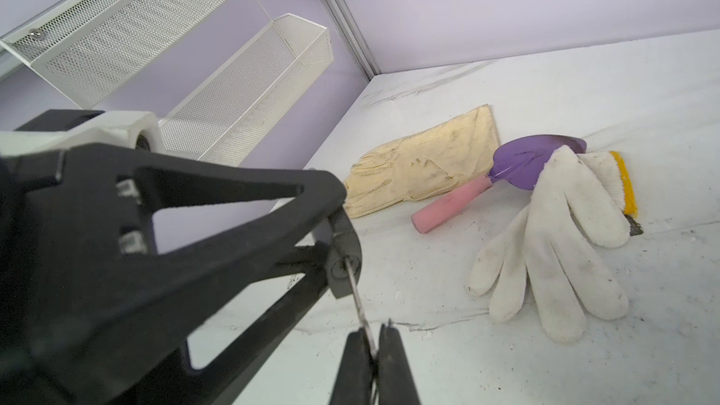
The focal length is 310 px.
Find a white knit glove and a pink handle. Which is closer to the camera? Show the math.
White knit glove: at (542, 247), depth: about 28.4 cm
Pink handle: at (454, 201), depth: about 35.9 cm
Compare the depths: 28.4 < 35.9
Answer: white knit glove
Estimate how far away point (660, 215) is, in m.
0.270
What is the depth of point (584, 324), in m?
0.245
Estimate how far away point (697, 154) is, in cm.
28.6
